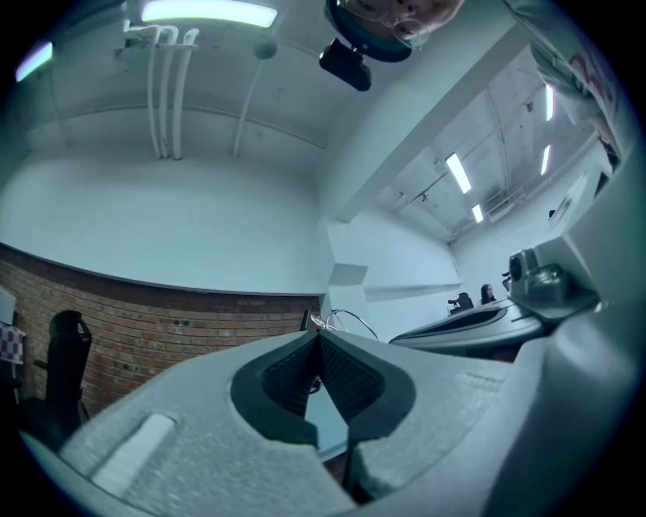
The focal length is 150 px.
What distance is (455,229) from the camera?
4.177m

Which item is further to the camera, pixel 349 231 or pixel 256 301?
pixel 349 231

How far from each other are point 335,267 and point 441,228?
4.642 metres

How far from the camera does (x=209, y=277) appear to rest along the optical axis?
912 mm

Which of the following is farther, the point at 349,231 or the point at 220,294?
the point at 349,231

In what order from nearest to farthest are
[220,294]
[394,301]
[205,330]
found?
[205,330]
[220,294]
[394,301]

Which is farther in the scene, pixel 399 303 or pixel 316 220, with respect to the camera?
pixel 399 303

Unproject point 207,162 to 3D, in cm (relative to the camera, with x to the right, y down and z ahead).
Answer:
(-131.1, -108.8, 133.1)

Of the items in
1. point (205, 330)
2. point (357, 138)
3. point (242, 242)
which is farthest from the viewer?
point (357, 138)

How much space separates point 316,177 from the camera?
2002 mm

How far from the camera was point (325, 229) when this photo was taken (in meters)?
1.437

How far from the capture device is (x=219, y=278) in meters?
0.947

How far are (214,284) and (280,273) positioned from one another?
498 mm

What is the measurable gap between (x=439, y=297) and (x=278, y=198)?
3.690m

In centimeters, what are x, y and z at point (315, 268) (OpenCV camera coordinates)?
(-6.2, 10.4, 140.8)

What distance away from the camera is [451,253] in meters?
4.625

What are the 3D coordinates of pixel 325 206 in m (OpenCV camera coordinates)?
(0.040, -0.590, 1.727)

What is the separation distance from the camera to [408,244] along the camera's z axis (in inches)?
109.38

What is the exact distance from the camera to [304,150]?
1785 millimetres

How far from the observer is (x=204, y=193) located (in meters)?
1.163

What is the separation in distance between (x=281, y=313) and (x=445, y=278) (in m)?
3.958

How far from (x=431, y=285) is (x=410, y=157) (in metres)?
2.517

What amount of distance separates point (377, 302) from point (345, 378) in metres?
1.921
